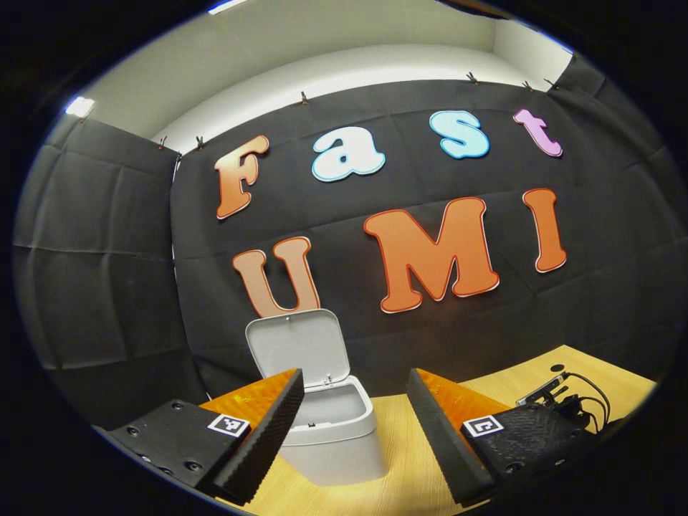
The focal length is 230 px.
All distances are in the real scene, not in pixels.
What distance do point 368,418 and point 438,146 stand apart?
0.86m

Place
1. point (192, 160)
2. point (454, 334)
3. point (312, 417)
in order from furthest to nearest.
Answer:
point (192, 160) → point (454, 334) → point (312, 417)

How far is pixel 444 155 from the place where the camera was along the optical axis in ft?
2.11

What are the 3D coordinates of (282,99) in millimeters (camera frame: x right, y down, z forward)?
(-312, -891, 847)

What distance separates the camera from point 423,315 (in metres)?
0.66

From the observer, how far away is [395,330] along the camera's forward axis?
67.7cm

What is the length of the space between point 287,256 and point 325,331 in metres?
0.35

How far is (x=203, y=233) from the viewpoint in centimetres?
82.5

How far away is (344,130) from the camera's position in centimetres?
72.1

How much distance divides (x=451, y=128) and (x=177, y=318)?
1.36 meters

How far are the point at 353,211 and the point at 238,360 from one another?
2.592 feet

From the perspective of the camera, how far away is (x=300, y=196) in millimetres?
744

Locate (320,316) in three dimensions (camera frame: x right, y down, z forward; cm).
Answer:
(-5.1, 14.2, 47.5)

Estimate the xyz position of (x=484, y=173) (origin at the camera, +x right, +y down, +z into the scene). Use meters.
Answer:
(0.462, -0.323, 0.607)

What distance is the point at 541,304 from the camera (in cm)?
57.1

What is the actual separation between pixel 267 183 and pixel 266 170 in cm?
6.3

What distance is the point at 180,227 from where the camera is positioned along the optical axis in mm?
844

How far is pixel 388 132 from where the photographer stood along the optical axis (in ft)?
2.24

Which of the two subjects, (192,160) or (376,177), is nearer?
(376,177)

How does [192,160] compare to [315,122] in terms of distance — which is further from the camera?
[192,160]

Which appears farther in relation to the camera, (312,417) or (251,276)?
(251,276)

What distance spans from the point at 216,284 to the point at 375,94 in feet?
3.52

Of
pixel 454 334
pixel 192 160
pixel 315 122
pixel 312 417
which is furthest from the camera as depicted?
pixel 192 160
